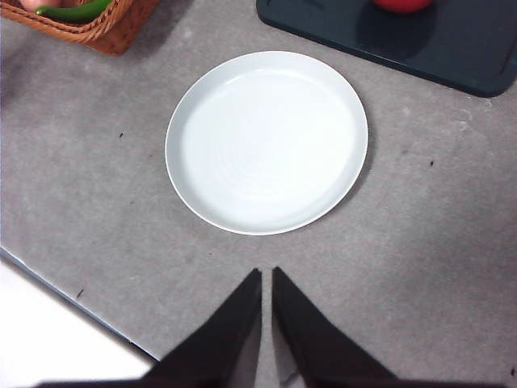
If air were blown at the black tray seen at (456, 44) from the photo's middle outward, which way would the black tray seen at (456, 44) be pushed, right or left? Right.
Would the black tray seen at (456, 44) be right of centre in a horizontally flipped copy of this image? No.
